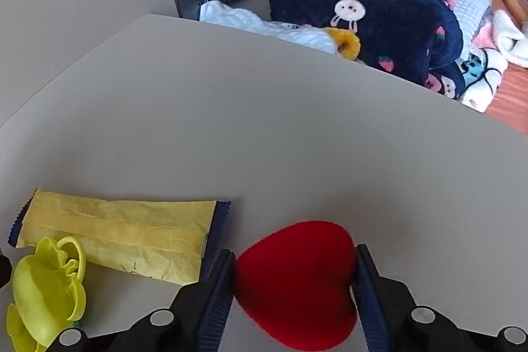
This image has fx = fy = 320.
The distance from the camera to the red foam heart is 102 millimeters.
The red foam heart has a width of 40 millimeters.
